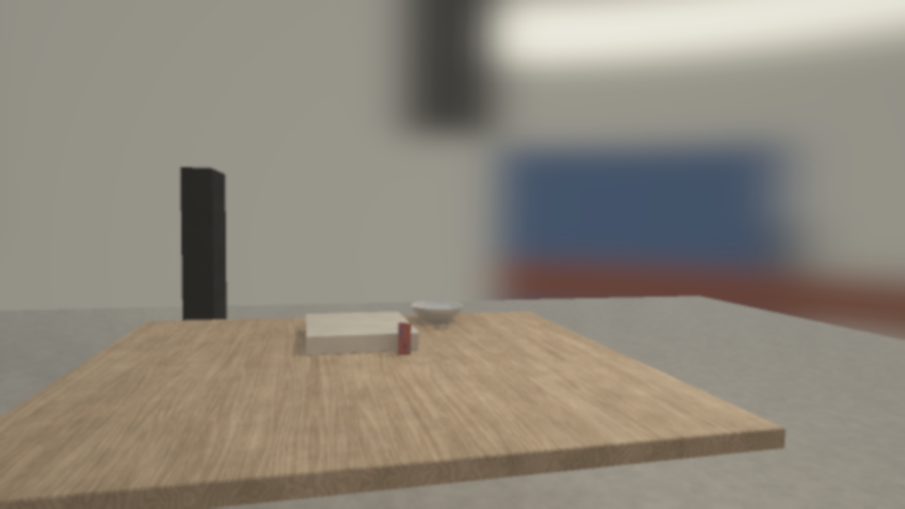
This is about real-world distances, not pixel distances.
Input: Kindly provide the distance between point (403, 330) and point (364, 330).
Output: 4.0 inches
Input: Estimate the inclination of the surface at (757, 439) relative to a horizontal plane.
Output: 88°
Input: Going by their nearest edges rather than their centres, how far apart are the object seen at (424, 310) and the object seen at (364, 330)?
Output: 2.2 inches
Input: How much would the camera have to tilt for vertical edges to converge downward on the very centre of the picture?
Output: 86°
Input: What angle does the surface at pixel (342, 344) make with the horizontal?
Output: 90°
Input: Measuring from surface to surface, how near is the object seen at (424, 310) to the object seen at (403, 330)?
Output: 11.4 inches
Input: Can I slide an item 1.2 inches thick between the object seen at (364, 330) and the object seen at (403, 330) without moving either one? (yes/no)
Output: no
